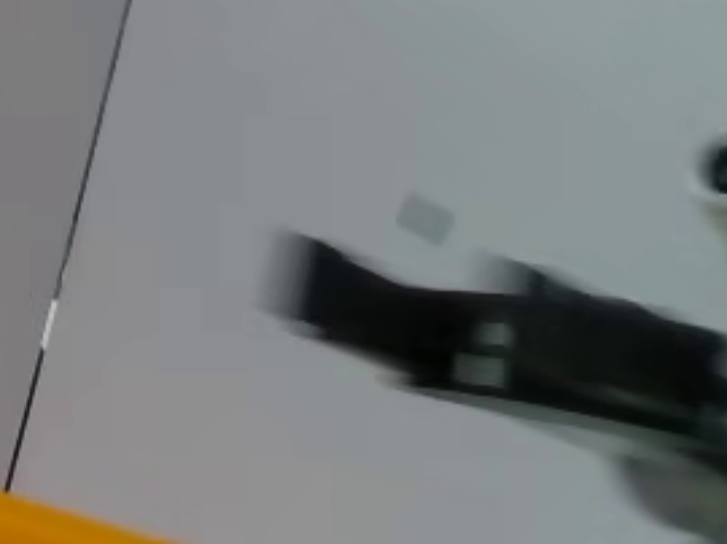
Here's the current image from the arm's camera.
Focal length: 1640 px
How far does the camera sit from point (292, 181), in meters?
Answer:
0.922 m.
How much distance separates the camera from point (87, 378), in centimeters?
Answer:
94.7 cm.
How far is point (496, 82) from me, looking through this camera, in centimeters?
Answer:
89.6 cm.
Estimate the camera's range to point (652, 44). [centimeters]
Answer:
87.8 cm.
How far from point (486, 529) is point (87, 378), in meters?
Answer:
0.242 m.
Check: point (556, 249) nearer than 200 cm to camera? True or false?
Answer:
True.
